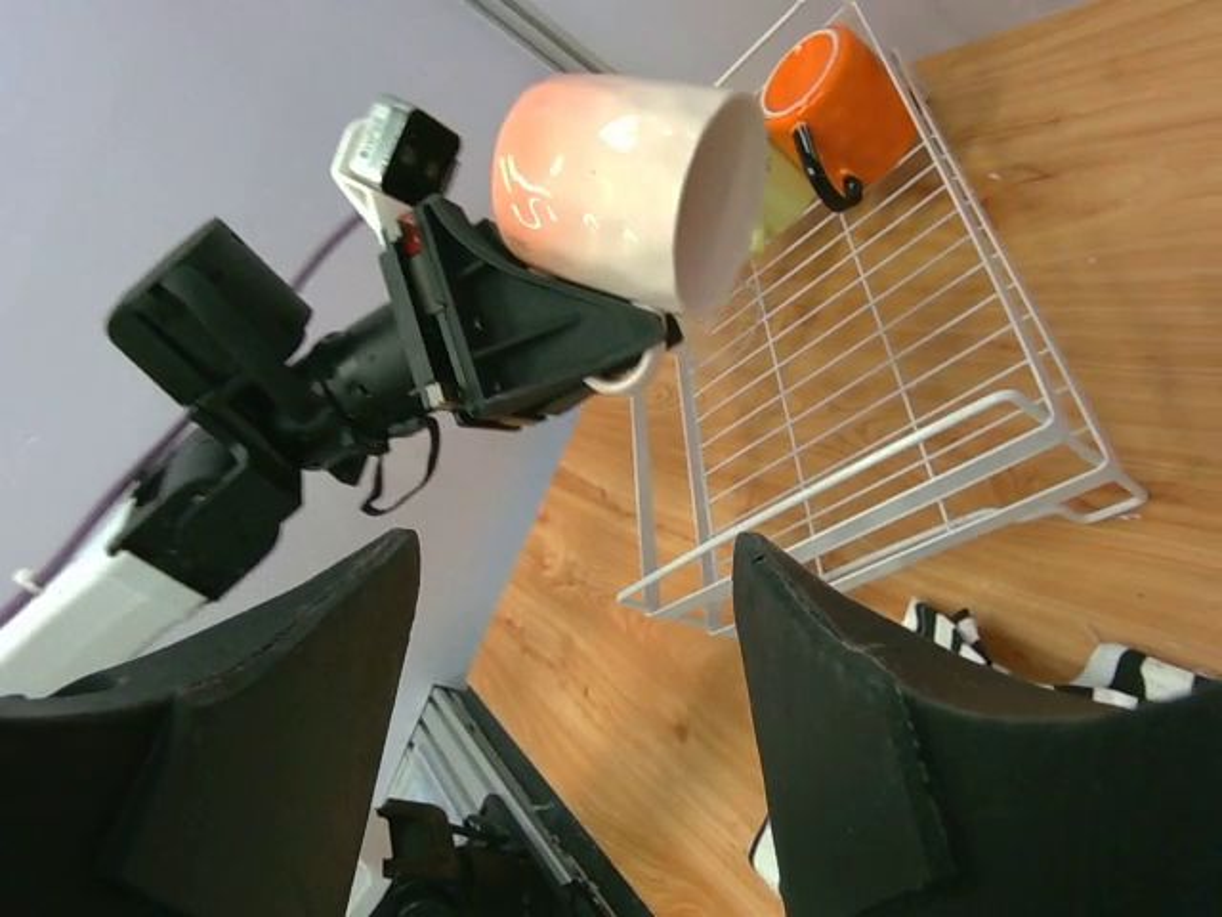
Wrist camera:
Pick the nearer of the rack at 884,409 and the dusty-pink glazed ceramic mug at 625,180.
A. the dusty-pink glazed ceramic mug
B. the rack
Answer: A
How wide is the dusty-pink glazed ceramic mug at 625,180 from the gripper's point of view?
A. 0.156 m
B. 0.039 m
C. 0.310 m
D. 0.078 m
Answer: D
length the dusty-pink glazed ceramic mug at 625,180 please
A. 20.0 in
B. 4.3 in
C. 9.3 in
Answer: B
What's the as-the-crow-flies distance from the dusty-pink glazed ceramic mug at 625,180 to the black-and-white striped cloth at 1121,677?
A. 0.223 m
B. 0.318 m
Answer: B
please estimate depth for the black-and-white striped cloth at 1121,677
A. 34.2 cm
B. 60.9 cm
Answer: A
